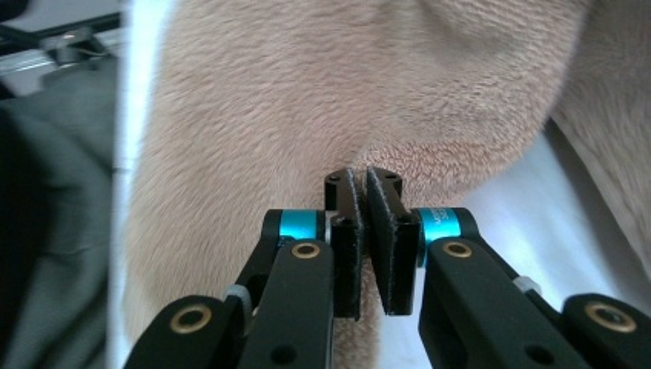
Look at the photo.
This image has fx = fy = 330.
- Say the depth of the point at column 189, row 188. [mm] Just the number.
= 138
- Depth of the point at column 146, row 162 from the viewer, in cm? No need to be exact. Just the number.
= 14
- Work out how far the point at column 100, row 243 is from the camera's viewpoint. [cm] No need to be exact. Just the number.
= 25
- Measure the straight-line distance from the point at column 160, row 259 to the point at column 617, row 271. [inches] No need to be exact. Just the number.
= 8
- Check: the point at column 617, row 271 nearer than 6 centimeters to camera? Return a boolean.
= false
